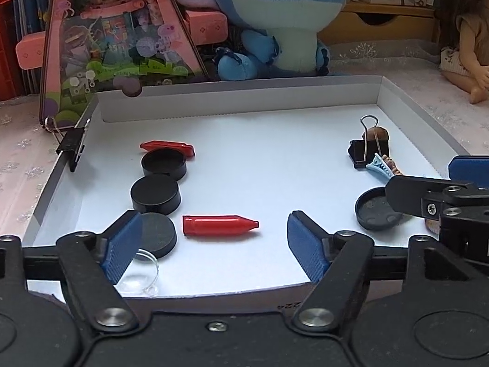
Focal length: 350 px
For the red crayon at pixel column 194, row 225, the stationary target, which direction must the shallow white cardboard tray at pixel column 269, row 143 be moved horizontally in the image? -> Left.
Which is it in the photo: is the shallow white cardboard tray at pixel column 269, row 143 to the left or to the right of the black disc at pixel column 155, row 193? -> Right.
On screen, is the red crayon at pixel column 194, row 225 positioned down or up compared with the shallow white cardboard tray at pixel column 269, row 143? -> Down.
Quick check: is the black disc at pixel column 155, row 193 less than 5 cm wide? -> Yes.
